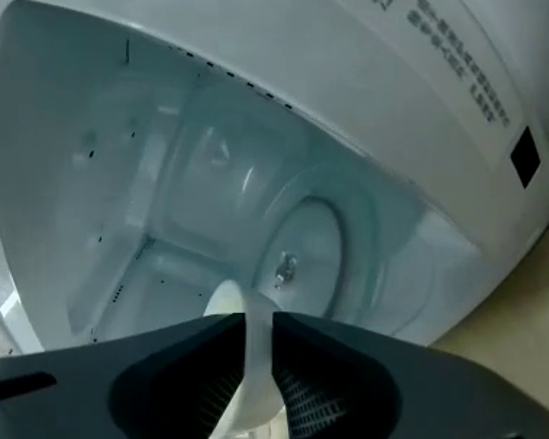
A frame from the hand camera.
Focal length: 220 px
Weighing point (173, 315) against point (384, 293) for camera distance, the nearer is point (384, 293).
Between point (412, 274) and point (196, 342), the distance is 11.8 cm.
Point (173, 315) lies at a distance from point (445, 287) of about 31.7 cm.
